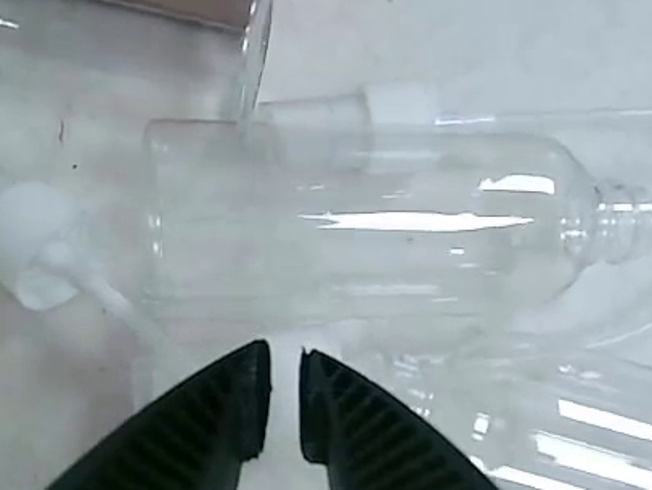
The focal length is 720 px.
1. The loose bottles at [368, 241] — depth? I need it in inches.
7.2 in
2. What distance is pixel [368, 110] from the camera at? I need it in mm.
198 mm
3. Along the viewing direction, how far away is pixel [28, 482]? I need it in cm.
14.6 cm
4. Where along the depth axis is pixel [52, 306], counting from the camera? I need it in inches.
6.4 in
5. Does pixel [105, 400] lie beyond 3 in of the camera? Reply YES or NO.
YES
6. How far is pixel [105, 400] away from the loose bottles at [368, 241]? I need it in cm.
7.3 cm
